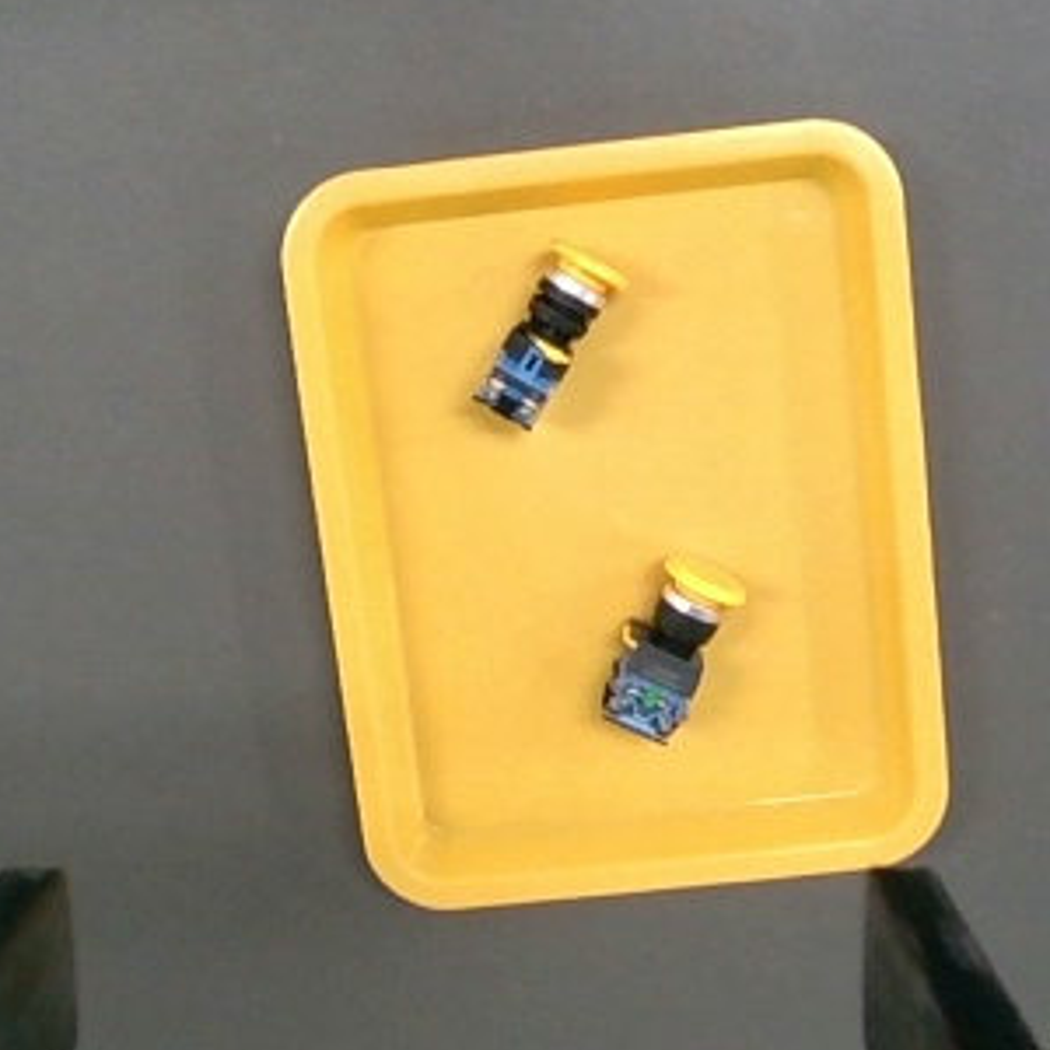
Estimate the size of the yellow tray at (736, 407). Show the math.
True size ≈ 33.0 cm
Edges: (584, 148), (659, 886)
Apparent size = √((659 − 584)² + (886 − 148)²) = 742 px
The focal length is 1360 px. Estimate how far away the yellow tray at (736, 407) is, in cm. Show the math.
Depth = focal length × true size / apparent size = 1360 × 33.0 / 742 = 60.5 cm
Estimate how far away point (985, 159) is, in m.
0.592
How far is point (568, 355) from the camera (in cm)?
58.0
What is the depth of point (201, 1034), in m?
0.665
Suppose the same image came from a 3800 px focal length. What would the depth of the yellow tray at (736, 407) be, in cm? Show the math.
Depth = focal length × true size / apparent size = 3800 × 33.0 / 742 = 169.0 cm
